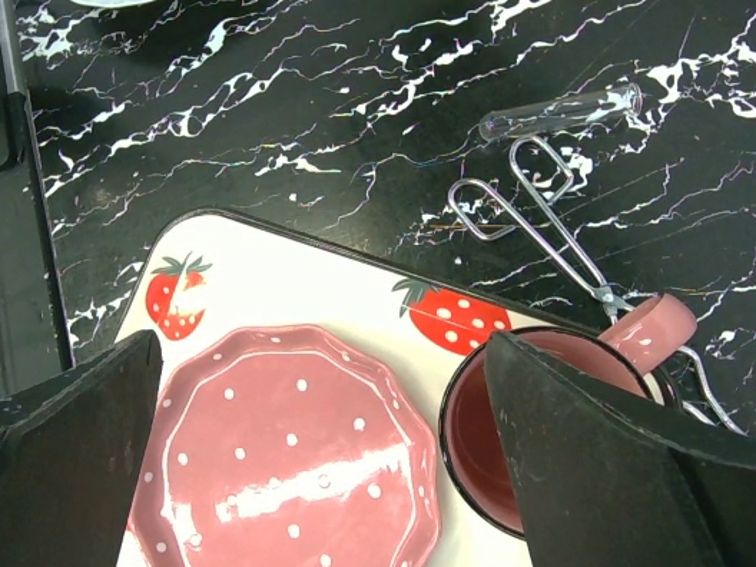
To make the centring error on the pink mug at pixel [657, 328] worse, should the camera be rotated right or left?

left

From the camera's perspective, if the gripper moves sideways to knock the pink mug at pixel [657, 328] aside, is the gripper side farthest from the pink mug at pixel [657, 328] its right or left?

left

